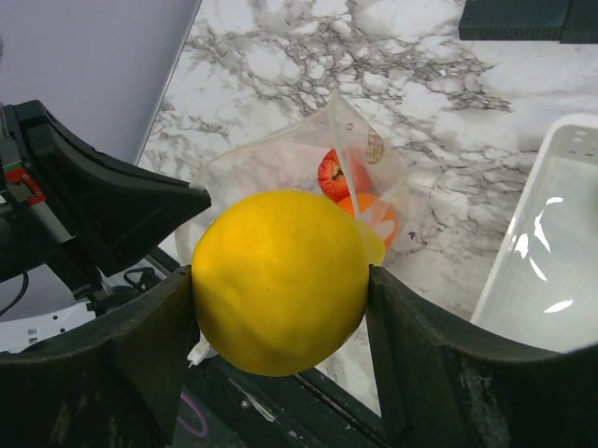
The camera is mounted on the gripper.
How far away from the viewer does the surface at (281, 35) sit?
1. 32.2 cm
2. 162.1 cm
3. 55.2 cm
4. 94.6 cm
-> 3.
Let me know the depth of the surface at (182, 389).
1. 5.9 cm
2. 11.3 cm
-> 2.
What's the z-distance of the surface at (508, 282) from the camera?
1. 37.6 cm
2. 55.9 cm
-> 1.
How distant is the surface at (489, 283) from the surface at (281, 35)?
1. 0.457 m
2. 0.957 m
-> 1.
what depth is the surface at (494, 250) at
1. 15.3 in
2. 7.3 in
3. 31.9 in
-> 1.
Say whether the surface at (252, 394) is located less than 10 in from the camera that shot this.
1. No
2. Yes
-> 1.
